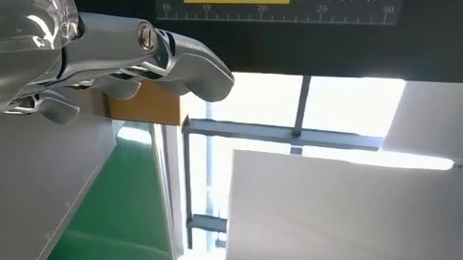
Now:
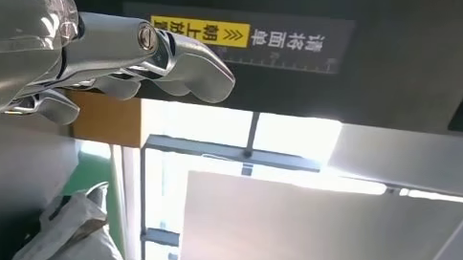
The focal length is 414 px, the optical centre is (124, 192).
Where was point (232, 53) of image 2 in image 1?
[274, 10]
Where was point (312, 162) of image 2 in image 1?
[368, 139]
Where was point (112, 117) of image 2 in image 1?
[150, 93]
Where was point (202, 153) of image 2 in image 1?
[246, 135]
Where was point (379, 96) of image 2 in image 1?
[448, 46]
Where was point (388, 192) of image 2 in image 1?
[457, 167]
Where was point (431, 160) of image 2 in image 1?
out of view
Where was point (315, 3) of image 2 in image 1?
out of view
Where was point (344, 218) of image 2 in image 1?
[406, 198]
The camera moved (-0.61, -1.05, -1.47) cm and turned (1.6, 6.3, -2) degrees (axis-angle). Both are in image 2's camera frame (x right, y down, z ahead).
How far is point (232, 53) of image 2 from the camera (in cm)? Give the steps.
In image 1: (274, 10)
Lens distortion: small
Without the rotation = (274, 10) rotated by (-1.6, -6.3, 2) degrees = (229, 34)
Parallax in y = 34 - 53 = -19 px
Pixels from centre = 34 - 192 = -158 px
Depth = (focal length * move down - pixels from centre * move ahead) / parallax = (414 * (-1.05) - (-158) * (-1.47)) / (-19) = (-434.7 - 232.26) / (-19) = -666.96 / (-19) = 35.1 cm
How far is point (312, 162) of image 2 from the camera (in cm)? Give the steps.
In image 1: (368, 139)
Lens distortion: small
Without the rotation = (368, 139) rotated by (-1.6, -6.3, 2) degrees = (311, 161)
Parallax in x = 311 - 312 = -1 px, too small to triangulate
Estimated depth ~ 297.0 cm
